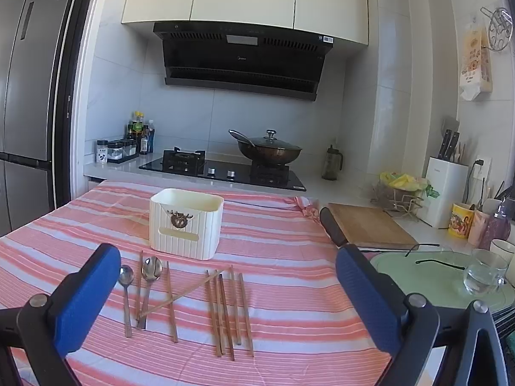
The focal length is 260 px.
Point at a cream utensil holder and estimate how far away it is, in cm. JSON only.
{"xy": [186, 229], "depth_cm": 57.2}
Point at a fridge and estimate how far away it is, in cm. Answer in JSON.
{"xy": [19, 111], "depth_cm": 102.6}
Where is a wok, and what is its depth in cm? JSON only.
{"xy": [266, 147], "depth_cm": 116.1}
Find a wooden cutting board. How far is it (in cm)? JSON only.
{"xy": [370, 226], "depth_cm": 67.2}
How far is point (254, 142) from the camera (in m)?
1.193
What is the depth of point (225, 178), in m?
1.140
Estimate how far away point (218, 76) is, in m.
1.428
